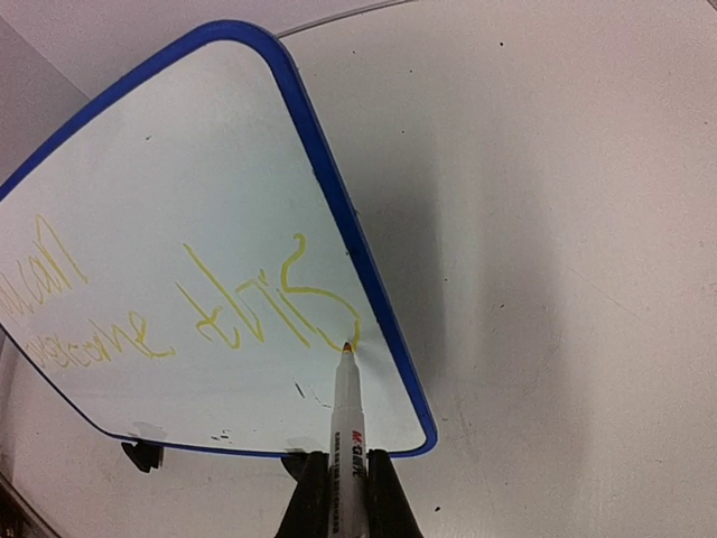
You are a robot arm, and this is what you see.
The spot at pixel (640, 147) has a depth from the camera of 230mm.
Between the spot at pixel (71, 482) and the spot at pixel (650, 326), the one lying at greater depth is the spot at pixel (71, 482).
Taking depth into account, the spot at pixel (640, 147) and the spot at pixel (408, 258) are 206mm apart.
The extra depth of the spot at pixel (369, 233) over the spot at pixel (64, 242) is 146mm.
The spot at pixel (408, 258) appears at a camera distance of 269mm.
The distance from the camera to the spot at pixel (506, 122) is 284mm.
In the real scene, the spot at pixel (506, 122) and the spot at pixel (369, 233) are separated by 148mm, point to point.
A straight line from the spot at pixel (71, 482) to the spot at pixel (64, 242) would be 349mm long.
